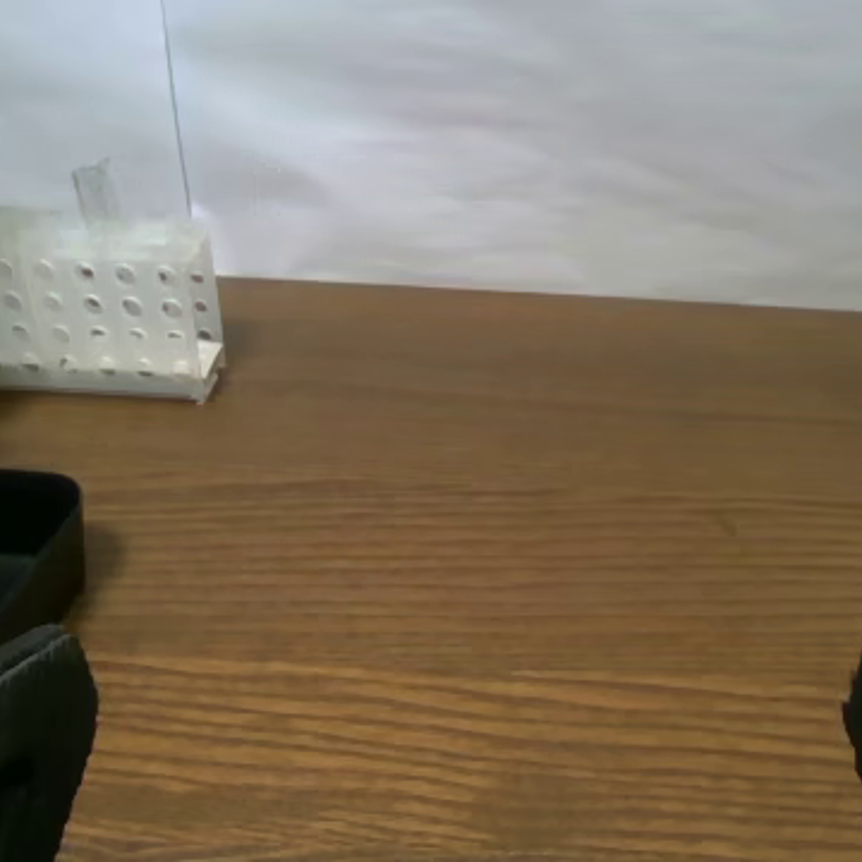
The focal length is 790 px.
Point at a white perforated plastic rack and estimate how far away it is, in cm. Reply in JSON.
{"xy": [85, 314], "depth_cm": 43.8}
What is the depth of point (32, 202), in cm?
59.1
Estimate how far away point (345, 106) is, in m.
0.553
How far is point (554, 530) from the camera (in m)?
0.384
